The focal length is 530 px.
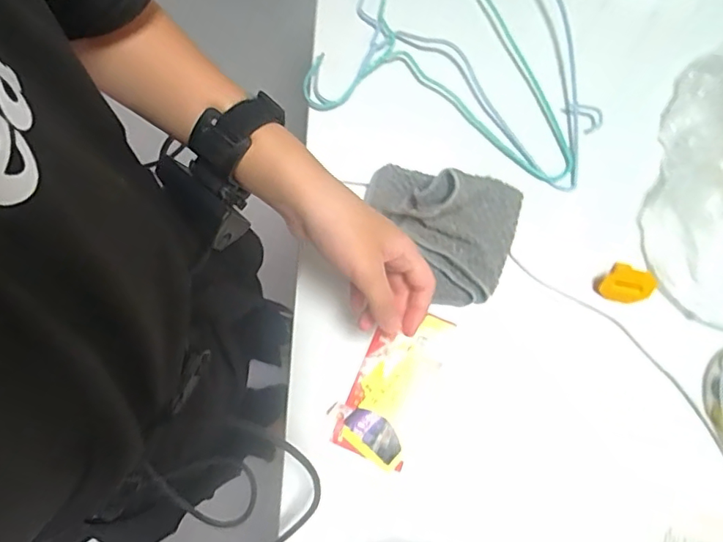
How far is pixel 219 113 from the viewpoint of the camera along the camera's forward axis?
32.0 centimetres

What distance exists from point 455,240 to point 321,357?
0.535 ft

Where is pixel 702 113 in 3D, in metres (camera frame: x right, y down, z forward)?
(0.333, -0.153, 0.514)

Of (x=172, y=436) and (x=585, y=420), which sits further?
(x=585, y=420)

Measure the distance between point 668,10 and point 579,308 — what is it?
362 mm

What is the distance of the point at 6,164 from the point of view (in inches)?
6.35

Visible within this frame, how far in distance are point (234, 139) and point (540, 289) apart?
1.036ft

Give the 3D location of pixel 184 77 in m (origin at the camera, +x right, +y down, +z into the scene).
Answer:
(-0.107, -0.117, 0.318)

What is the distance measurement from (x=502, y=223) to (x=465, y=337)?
110 millimetres

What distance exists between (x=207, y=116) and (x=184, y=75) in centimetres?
2.7

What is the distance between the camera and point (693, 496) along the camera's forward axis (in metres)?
0.454

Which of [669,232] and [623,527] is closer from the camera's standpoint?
[623,527]

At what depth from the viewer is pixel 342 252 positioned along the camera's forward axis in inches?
12.82

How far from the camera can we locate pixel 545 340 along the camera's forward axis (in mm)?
481

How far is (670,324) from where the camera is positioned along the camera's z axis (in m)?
0.498

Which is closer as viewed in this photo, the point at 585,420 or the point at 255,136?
the point at 255,136

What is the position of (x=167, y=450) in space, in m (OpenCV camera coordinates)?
(-0.139, 0.129, 0.377)

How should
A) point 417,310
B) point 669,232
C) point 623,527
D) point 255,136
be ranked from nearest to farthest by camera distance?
point 255,136
point 417,310
point 623,527
point 669,232

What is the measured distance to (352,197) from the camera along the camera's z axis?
336mm

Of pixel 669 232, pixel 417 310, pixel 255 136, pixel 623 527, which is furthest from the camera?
pixel 669 232

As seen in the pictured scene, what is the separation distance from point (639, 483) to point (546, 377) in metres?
0.116

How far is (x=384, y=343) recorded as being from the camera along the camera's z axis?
1.561 feet

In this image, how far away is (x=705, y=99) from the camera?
0.508 meters
